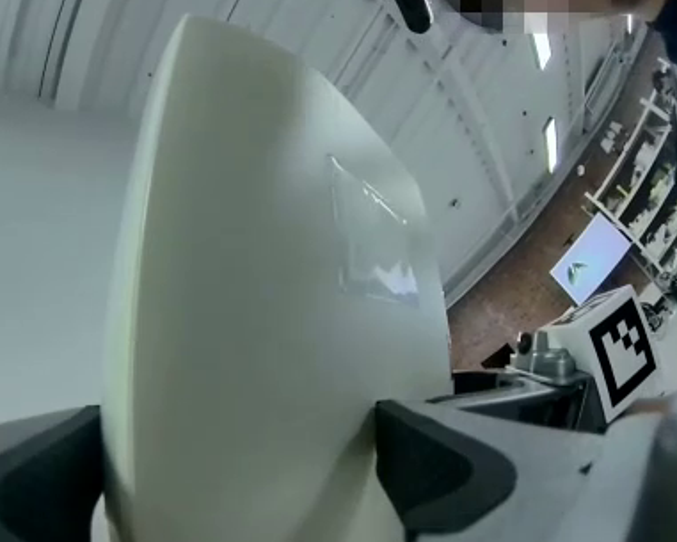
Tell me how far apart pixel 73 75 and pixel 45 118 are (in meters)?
0.223

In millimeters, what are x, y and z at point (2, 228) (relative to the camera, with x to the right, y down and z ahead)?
(-641, -99, 256)

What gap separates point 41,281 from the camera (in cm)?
28.1

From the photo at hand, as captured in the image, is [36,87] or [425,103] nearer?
[36,87]

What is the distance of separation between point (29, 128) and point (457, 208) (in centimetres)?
419.4

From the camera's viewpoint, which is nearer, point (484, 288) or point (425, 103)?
point (425, 103)

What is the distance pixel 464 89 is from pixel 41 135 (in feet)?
9.016

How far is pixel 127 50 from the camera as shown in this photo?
802 mm

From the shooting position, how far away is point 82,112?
76.2 cm

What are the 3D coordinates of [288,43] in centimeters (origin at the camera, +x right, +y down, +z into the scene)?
(-19.0, -130.8, 127.9)

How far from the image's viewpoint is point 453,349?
17.441 feet

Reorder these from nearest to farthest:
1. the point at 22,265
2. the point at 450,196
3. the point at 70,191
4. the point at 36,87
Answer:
the point at 22,265 → the point at 70,191 → the point at 36,87 → the point at 450,196

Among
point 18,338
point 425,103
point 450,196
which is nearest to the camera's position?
point 18,338

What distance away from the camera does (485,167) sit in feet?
11.190

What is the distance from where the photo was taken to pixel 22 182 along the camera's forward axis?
341 millimetres

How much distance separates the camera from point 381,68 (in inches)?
67.68

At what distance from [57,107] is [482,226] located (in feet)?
17.541

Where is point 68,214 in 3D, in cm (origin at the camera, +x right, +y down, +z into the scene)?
(-60.7, -14.6, 40.6)

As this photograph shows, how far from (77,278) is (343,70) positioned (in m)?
1.905

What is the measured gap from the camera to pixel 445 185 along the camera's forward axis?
3.176 metres

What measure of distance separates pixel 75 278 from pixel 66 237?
0.125m

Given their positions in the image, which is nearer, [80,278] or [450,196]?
[80,278]

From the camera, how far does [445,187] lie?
126.08 inches
